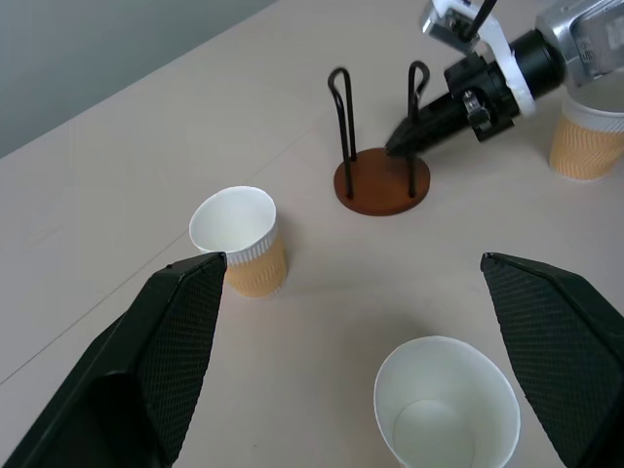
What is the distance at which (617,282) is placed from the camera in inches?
12.14

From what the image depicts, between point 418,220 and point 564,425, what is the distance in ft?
1.054

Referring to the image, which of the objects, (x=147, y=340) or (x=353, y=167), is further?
(x=353, y=167)

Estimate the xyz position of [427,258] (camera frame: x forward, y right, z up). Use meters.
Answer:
(0.355, 0.107, -0.022)

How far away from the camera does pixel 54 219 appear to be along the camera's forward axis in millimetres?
492

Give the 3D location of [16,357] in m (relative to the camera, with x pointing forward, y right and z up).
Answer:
(0.371, -0.289, -0.120)

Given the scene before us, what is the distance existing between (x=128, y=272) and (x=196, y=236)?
14.7 cm

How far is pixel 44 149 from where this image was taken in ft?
2.008

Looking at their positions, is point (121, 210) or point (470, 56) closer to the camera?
point (470, 56)

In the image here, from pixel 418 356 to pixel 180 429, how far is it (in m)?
0.183

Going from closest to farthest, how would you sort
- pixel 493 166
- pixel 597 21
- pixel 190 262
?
1. pixel 190 262
2. pixel 597 21
3. pixel 493 166

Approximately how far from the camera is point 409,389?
0.829 ft

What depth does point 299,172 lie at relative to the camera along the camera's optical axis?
457 mm

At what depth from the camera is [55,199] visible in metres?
0.519

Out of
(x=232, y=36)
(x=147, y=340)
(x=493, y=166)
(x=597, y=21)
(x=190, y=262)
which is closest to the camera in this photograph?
(x=147, y=340)

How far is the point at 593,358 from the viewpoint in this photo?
63 mm

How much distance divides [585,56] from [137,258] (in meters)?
0.444

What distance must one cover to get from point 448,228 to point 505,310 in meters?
0.291

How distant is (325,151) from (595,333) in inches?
16.81

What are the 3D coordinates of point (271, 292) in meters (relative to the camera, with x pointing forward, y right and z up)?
(0.360, -0.037, -0.053)

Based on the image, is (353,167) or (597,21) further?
(353,167)

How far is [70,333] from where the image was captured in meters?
0.376

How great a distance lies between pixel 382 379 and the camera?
0.725ft
